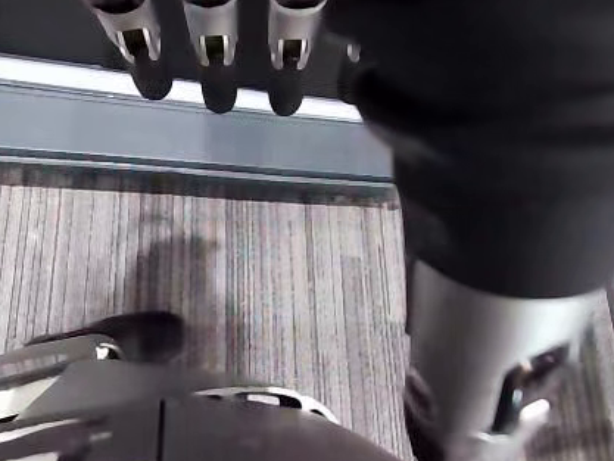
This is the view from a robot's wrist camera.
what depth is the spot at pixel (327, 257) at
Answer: 638 millimeters.
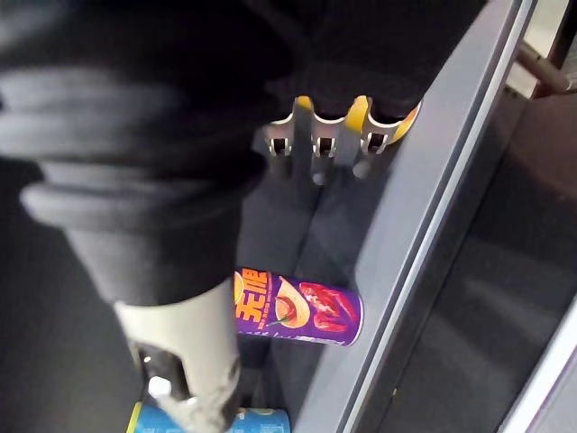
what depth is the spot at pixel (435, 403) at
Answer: 529 millimeters.
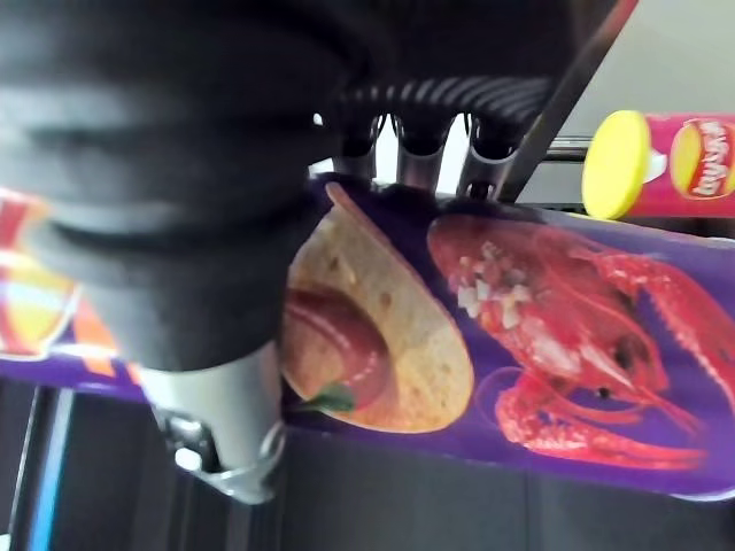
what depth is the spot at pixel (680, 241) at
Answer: 89 millimeters.
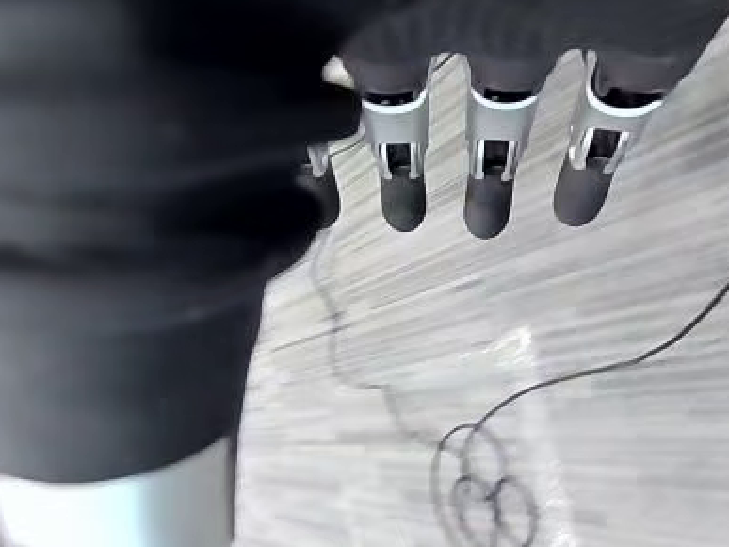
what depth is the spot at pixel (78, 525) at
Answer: 89 millimeters.
